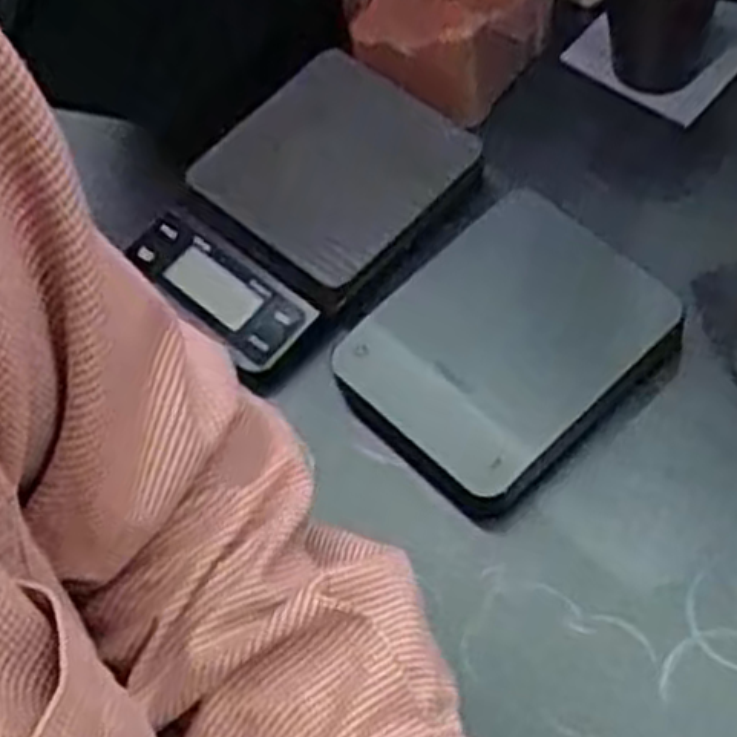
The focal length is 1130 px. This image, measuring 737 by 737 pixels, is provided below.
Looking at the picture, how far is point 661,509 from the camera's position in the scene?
567mm

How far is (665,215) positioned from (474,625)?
10.75 inches

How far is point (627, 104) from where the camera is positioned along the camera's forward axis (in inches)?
28.06

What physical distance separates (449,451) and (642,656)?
14.1cm

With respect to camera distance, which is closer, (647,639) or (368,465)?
(647,639)

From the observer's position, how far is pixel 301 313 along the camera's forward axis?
64.1 cm

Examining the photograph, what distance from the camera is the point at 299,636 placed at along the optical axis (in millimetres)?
350

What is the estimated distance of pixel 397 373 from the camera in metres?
0.613

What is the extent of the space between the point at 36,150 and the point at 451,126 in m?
0.426

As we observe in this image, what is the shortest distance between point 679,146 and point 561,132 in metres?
0.076

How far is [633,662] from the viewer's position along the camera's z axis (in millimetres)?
536

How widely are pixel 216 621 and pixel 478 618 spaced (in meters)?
0.235

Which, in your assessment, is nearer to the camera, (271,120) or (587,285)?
(587,285)

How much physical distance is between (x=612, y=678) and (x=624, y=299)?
20.3 centimetres

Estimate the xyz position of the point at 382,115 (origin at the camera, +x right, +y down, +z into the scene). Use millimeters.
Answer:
(9, -149, 693)

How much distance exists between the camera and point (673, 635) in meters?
0.536

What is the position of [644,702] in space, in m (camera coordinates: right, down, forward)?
(0.133, 0.161, 0.528)

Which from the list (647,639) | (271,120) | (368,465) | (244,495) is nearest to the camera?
(244,495)

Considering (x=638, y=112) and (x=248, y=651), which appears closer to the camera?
(x=248, y=651)

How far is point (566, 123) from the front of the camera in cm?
73.4

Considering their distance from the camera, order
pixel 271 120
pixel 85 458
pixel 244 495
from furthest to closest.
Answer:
pixel 271 120 → pixel 244 495 → pixel 85 458

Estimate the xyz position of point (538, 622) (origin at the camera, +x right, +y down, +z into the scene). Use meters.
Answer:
(0.086, 0.128, 0.558)

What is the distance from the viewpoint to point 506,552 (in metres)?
0.577
